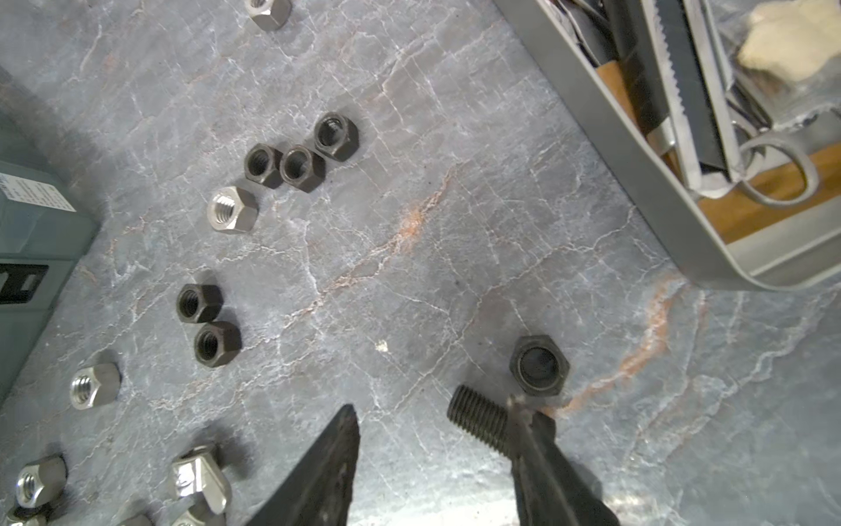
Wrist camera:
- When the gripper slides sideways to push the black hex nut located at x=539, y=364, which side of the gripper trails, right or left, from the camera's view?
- left
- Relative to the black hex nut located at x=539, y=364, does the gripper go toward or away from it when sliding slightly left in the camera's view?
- away from
